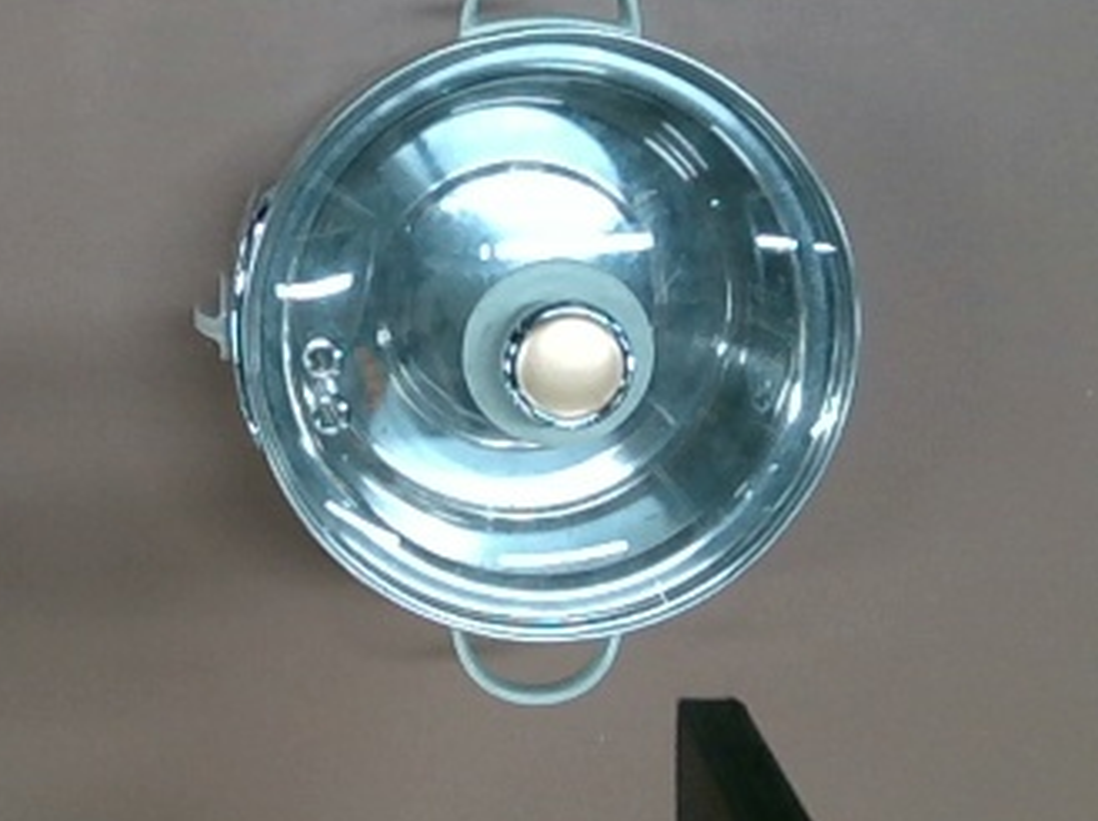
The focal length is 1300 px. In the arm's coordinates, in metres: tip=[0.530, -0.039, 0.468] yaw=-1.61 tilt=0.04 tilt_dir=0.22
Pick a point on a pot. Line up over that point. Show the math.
Pot: pixel (532, 325)
Where the gripper would land: (359, 322)
Gap right in the image ≈ 0.064 m
Gap up in the image ≈ 0.013 m
Image right, in the arm's axes = (cos(yaw), sin(yaw)) = (cos(-1.61), sin(-1.61)) = (-0.039, -0.999)
Image up, in the arm's axes = (-sin(yaw), cos(yaw)) = (0.999, -0.039)
Move = gap right × image right + gap up × image up = 0.064 × (-0.039, -0.999) + 0.013 × (0.999, -0.039) = (0.010, -0.064) m
Goal = tip + move = (0.530, -0.039) + (0.010, -0.064) = (0.540, -0.103) m
Length of the move = √(0.010² + (-0.064)²) = 0.065 m
Lined up already (within 0.02 m)? 0.065 ≥ 0.02, so no
